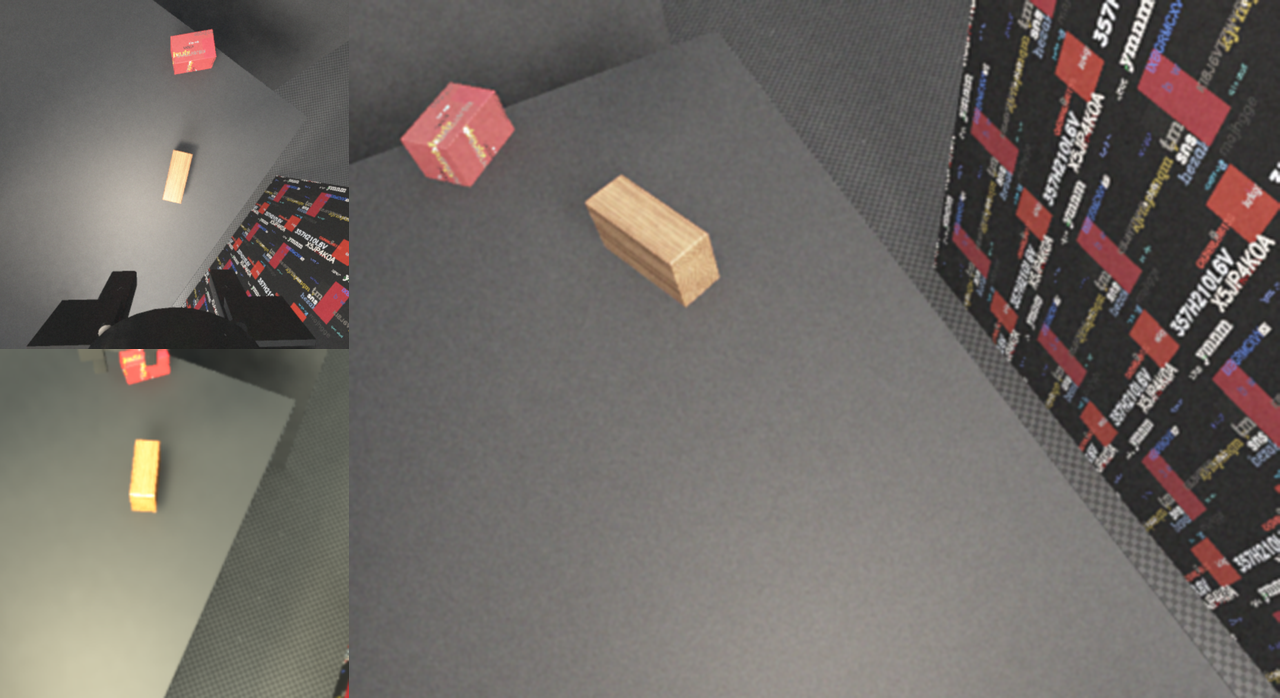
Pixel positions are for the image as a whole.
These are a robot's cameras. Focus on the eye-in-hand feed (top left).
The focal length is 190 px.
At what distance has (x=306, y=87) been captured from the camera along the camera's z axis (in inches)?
40.35

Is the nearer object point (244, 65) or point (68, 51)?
point (68, 51)

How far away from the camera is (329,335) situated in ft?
1.394

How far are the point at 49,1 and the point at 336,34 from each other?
65.6 cm

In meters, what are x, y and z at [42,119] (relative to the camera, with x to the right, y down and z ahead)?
(-0.274, -0.111, 0.404)

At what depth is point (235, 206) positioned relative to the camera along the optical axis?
423 mm

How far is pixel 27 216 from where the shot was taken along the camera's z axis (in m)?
0.418

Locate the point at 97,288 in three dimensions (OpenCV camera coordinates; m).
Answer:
(-0.179, 0.269, 0.434)

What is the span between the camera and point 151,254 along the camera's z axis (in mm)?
429

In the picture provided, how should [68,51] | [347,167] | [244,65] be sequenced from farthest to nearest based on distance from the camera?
1. [347,167]
2. [244,65]
3. [68,51]

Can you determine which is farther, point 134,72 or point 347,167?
point 347,167

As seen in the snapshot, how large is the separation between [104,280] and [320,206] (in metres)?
0.737

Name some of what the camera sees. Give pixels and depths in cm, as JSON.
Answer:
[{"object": "block", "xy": [177, 176], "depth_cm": 36.1}, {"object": "box", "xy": [193, 51], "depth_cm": 35.4}]

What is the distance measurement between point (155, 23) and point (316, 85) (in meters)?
1.026

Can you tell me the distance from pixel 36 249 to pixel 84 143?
0.264 m

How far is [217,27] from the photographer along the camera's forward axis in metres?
0.721

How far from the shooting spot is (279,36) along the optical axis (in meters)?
0.594

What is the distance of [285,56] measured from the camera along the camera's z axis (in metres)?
0.642
